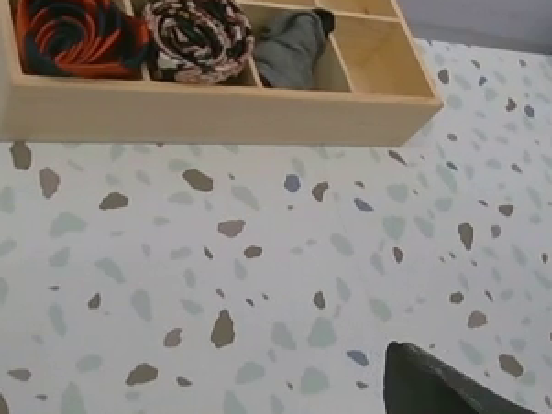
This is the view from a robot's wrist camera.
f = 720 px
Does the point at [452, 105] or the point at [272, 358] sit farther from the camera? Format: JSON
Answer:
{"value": "point at [452, 105]"}
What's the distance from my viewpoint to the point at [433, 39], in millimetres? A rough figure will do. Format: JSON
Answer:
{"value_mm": 692}
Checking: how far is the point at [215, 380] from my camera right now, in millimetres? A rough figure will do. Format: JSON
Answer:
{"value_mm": 394}
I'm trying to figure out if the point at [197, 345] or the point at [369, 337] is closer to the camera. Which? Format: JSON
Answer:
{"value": "point at [197, 345]"}
